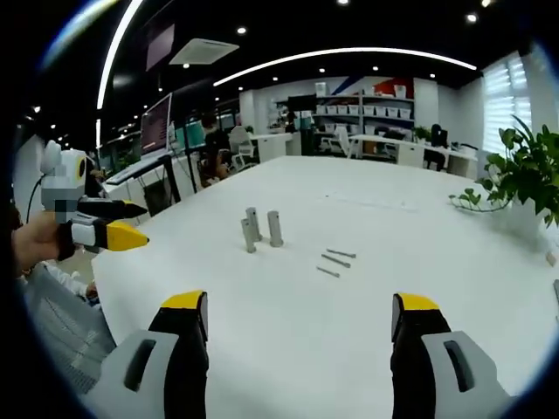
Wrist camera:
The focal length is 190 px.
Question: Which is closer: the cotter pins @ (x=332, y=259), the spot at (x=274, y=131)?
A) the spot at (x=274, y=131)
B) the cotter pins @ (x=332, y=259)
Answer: B)

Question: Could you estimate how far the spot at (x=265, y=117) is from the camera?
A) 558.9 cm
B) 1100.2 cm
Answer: A)

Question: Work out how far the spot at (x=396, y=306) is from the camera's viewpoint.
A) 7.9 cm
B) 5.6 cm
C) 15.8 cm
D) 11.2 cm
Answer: D)

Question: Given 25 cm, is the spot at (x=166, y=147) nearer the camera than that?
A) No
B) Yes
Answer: A)

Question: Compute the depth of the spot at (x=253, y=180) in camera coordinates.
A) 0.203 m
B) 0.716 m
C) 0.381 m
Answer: B)

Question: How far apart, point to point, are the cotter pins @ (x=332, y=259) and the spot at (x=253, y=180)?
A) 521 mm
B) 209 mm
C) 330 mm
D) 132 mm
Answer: A)

